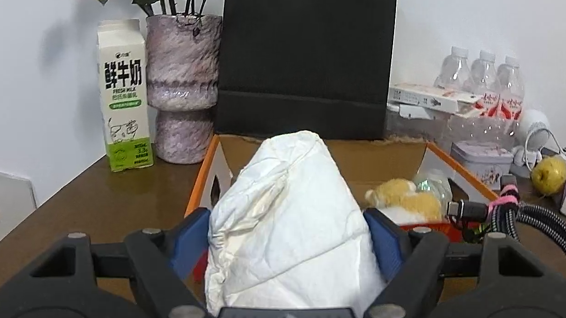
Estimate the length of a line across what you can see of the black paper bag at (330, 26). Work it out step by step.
True span ≈ 24.9 cm
Endpoints: (222, 18), (394, 32)
Span in pixels = √((394 - 222)² + (32 - 18)²) = 173 px
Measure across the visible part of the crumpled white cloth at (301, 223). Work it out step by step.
True span ≈ 6.4 cm
Endpoints: (208, 221), (367, 226)
Span in pixels = √((367 - 208)² + (226 - 221)²) = 159 px
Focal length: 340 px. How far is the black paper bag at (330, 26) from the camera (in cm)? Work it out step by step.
Distance from the camera = focal length × true span / span in pixels = 340 × 24.9 / 173 = 48.9 cm
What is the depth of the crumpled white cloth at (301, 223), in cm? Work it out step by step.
Distance from the camera = focal length × true span / span in pixels = 340 × 6.4 / 159 = 13.7 cm
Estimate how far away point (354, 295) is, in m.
0.110
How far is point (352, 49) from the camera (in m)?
0.477
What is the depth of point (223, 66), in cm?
49.7
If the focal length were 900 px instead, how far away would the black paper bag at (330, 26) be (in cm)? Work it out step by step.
Distance from the camera = focal length × true span / span in pixels = 900 × 24.9 / 173 = 129.5 cm
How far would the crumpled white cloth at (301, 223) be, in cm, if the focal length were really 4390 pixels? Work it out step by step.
Distance from the camera = focal length × true span / span in pixels = 4390 × 6.4 / 159 = 176.7 cm
